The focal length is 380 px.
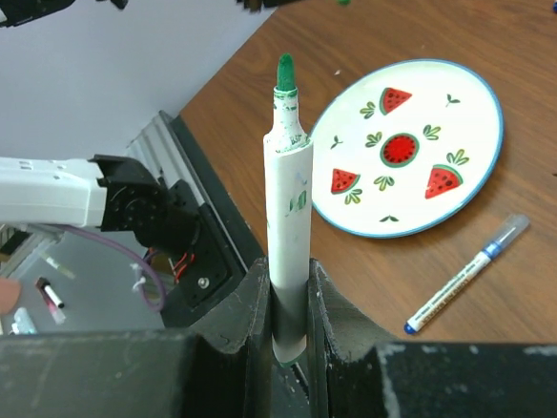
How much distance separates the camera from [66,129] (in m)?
0.650

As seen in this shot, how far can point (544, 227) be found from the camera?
0.963 ft

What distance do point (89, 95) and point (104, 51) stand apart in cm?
7.9

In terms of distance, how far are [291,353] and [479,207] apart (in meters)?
0.273

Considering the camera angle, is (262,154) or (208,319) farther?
(262,154)

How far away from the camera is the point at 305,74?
530mm

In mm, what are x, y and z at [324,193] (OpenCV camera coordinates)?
(51, -17, 415)

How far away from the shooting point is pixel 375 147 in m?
0.407

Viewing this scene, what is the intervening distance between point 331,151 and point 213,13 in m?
0.364

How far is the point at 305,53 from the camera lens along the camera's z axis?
0.549 m

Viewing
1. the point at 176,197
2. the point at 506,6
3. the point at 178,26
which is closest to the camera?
the point at 506,6

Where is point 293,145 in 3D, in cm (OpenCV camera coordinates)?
(0.4, -1.5, 9.2)

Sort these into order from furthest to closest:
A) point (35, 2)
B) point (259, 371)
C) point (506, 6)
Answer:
point (506, 6), point (35, 2), point (259, 371)

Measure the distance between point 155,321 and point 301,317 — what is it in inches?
16.72

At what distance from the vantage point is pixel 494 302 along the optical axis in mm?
293

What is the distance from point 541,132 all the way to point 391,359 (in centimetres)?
37.8

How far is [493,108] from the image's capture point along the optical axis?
13.28 inches

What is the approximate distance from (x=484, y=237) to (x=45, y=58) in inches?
24.99

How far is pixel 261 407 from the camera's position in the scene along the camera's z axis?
84mm

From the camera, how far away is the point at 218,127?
1.957 ft

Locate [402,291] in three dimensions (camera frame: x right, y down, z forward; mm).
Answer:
(114, 76, 337)

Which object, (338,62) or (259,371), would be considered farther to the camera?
(338,62)
